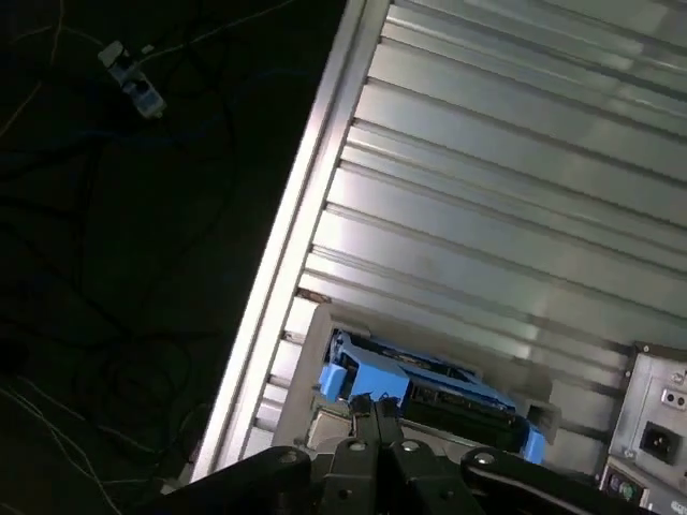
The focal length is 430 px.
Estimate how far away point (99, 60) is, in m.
1.127
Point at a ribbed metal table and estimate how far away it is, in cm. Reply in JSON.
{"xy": [484, 162], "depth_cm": 37.5}
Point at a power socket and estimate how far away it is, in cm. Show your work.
Location: (654, 435)
Endpoints: (653, 455), (666, 429)
Size in the image = sqrt((666 - 653)**2 + (455 - 429)**2) = 29 px
True size ~ 2.3 cm
Distance from the camera = focal length * true size / size in the image = 430 * 2.3 / 29 = 34.1 cm
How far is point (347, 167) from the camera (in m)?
0.374
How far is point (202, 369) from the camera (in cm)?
116.4
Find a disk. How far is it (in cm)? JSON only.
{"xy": [430, 386], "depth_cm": 21.7}
